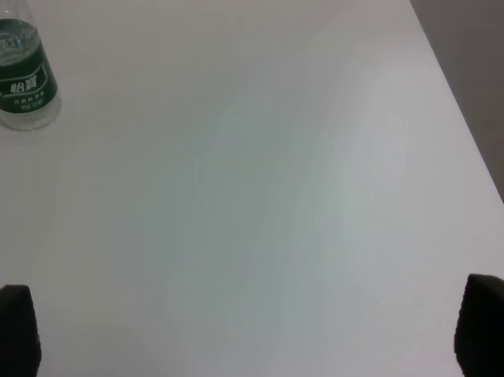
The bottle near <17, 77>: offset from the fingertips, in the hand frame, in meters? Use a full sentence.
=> Reaching the bottle near <17, 77> means the fingers travel 0.181 m left, 0.011 m up and 0.325 m forward.
